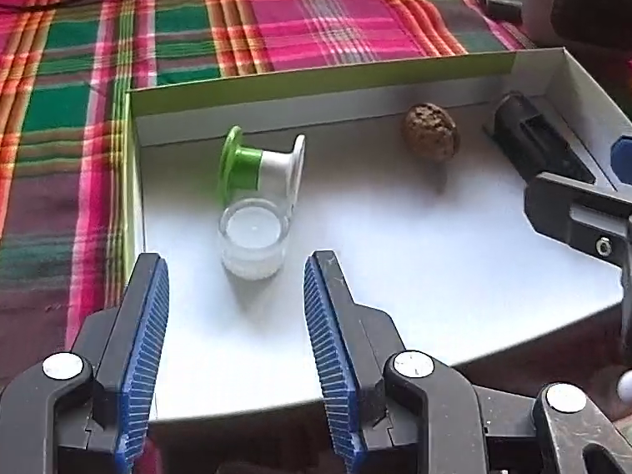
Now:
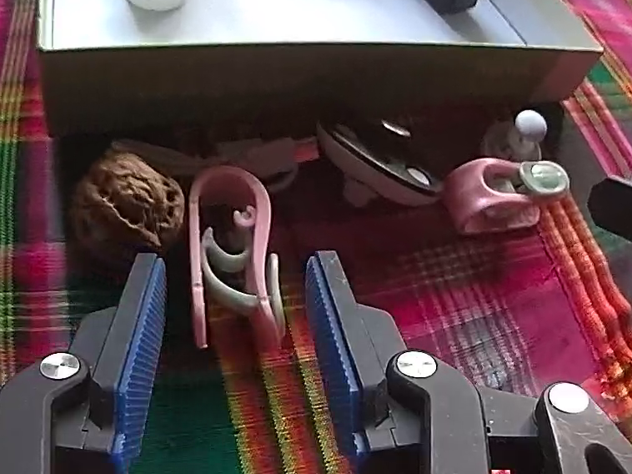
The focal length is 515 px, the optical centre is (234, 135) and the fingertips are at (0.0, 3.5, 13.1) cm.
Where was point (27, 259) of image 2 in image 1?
out of view
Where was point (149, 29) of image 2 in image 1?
[248, 301]
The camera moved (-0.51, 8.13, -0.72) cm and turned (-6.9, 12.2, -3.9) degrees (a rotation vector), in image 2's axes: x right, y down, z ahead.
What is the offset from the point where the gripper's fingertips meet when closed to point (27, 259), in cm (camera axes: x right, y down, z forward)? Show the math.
In image 1: out of view, so can't triangulate
Depth by eye ≈ 13.2 cm
Right of the camera ≈ -5.8 cm
Down from the camera ≈ 3.4 cm
From the fingertips = (right, down, depth) − fingertips = (-5.8, 3.4, 13.2) − (0.0, 3.5, 13.1) = (-5.8, -0.1, 0.1) cm
Would closing now pinch that exact spot? no
